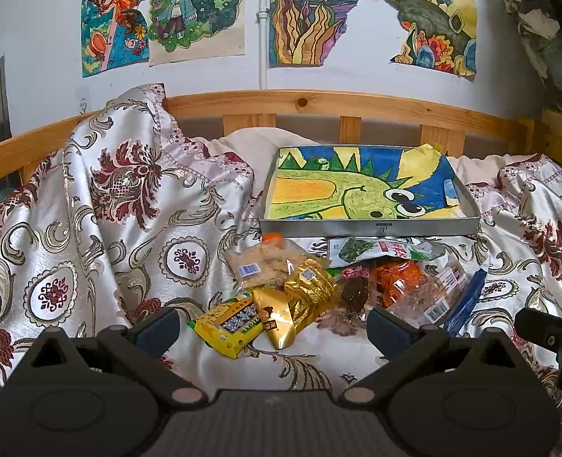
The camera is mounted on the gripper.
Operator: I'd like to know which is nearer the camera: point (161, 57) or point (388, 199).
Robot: point (388, 199)
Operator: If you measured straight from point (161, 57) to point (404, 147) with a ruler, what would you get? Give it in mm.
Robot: 620 mm
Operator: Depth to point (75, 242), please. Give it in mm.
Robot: 239 mm
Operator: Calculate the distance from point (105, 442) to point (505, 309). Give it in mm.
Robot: 322 mm
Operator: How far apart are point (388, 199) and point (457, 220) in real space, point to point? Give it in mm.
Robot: 136 mm
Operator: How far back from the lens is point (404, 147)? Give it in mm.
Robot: 572 mm
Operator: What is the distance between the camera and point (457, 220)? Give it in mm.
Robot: 377 mm
